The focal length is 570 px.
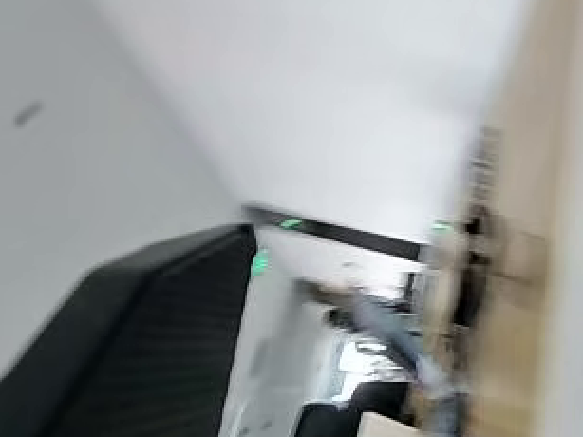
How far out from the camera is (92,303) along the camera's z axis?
0.071 meters

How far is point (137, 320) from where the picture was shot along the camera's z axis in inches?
2.72

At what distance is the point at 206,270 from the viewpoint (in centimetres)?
8.4

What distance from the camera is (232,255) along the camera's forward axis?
0.093 metres

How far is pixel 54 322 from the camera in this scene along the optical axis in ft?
0.226

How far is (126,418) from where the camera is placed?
0.067 meters
